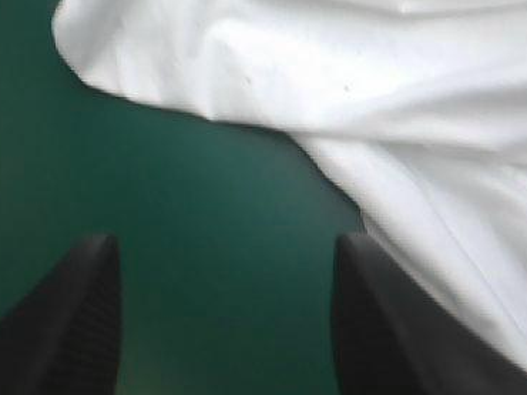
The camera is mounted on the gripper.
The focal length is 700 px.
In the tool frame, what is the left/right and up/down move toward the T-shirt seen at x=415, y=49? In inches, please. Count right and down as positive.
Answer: 4.0, 1.4
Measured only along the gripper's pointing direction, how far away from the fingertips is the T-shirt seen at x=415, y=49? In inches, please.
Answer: 10.2
